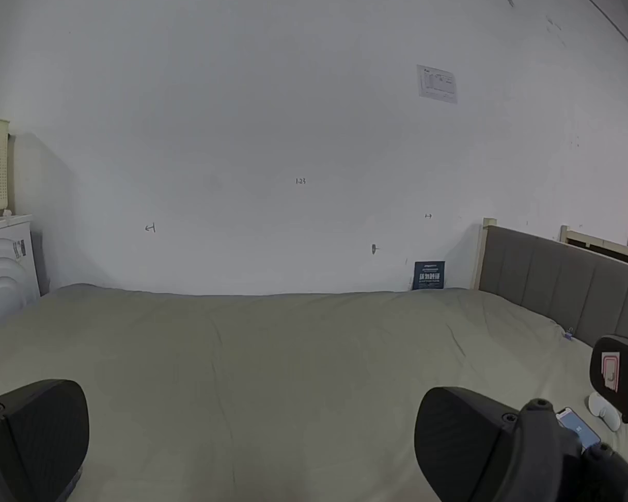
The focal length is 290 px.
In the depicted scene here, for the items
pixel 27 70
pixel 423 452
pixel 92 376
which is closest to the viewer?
pixel 423 452

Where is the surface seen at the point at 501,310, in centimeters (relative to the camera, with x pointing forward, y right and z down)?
(102.7, 76.0, 23.2)

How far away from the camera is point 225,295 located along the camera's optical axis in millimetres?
1120

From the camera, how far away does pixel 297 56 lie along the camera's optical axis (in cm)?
107.2

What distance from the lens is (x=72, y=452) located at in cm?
5.0

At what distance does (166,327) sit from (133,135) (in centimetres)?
82.7

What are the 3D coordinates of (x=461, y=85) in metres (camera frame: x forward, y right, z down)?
(1.226, 0.782, -0.810)

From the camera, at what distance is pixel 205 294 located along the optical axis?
1.200 m

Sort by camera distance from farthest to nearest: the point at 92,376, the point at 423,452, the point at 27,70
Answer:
the point at 27,70 → the point at 92,376 → the point at 423,452

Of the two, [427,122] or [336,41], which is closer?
[336,41]

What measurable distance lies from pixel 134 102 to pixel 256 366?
3.778ft

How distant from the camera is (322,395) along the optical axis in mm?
582

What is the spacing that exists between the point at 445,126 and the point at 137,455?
159.3 centimetres

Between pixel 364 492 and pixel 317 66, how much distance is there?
4.496 ft

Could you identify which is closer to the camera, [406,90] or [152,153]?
[152,153]

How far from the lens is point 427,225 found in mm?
1329

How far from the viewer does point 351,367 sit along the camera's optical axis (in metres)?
0.693

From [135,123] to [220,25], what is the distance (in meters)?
0.578

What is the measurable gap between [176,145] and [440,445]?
1.252m

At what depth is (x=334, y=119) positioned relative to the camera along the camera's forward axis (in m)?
1.158

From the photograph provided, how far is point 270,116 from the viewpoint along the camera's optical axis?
1.107 metres

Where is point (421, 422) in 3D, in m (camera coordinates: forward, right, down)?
(0.088, 0.040, 0.058)

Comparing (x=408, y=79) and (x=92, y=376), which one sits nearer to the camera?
(x=92, y=376)
